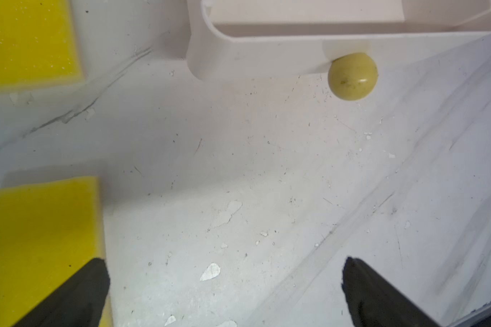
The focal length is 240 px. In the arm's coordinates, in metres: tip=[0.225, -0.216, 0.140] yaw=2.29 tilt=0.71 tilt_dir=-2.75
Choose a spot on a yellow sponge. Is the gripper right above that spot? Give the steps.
Yellow sponge: at (12, 12)
Going straight down, the gripper lands at: (190, 224)
Error right in the picture ≈ -0.141 m
Error up in the picture ≈ 0.150 m
Picture right, in the arm's axes = (cos(yaw), sin(yaw)) = (cos(2.29), sin(2.29)) = (-0.659, 0.752)
Picture up, in the arm's axes = (-sin(yaw), cos(yaw)) = (-0.752, -0.659)
Move = error right × picture right + error up × picture up = -0.141 × (-0.659, 0.752) + 0.150 × (-0.752, -0.659) = (-0.020, -0.205) m
Target = tip + move = (0.225, -0.216) + (-0.020, -0.205) = (0.205, -0.421) m
Length of the move = √((-0.020)² + (-0.205)²) = 0.206 m
Lined up (within 0.02 m)? 0.206 ≥ 0.02, so no
